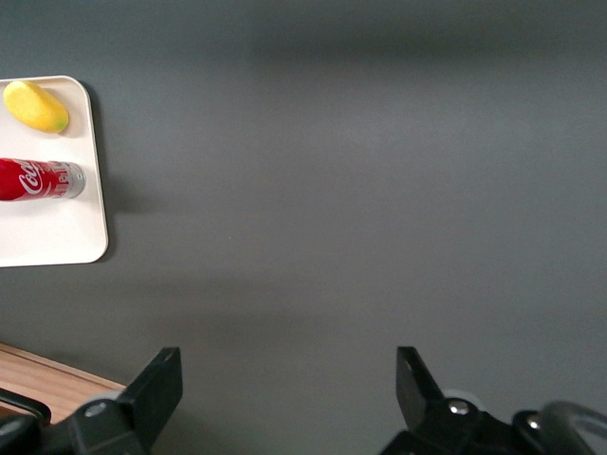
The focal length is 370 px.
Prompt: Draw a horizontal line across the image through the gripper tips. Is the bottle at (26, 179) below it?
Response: No.

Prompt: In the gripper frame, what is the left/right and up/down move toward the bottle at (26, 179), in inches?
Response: Move the gripper 12.5 in to the left and 2.9 in up.

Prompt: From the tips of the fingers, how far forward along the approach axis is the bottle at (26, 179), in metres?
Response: I'd say 0.272 m.

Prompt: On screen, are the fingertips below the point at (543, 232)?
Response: Yes.

